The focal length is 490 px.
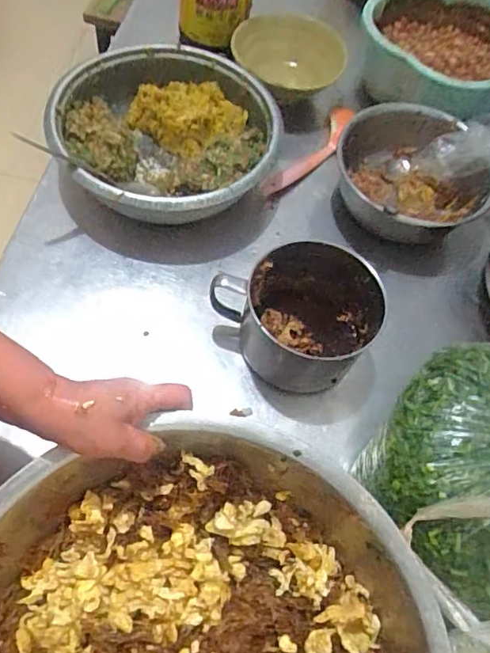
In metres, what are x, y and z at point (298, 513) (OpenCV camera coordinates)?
(0.050, 0.176, 0.452)

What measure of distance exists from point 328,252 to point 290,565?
324 millimetres

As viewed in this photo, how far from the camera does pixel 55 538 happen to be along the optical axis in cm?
41.2

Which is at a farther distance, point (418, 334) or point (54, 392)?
point (418, 334)

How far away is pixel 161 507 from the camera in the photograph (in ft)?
1.409

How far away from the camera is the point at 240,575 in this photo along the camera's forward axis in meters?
0.436

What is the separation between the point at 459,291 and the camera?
2.196 ft

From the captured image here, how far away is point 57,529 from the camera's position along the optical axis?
416mm

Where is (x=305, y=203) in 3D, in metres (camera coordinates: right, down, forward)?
(0.083, -0.169, 0.707)

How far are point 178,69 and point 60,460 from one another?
599 millimetres

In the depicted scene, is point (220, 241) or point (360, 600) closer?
point (360, 600)

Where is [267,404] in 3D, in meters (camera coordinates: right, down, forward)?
(0.025, 0.090, 0.565)

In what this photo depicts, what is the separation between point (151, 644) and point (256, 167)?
1.693 feet

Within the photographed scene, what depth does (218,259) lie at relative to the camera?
65.0 cm

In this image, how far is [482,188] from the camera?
67.9cm

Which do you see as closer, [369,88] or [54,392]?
[54,392]

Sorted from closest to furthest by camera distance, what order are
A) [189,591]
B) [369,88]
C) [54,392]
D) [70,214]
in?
[54,392], [189,591], [70,214], [369,88]

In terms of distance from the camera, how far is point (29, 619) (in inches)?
14.88

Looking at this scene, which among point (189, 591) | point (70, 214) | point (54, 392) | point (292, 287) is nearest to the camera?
point (54, 392)

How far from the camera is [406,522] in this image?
0.418 meters

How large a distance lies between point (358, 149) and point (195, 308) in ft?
1.146

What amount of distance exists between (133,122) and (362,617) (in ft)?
2.240

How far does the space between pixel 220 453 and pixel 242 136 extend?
1.428 feet
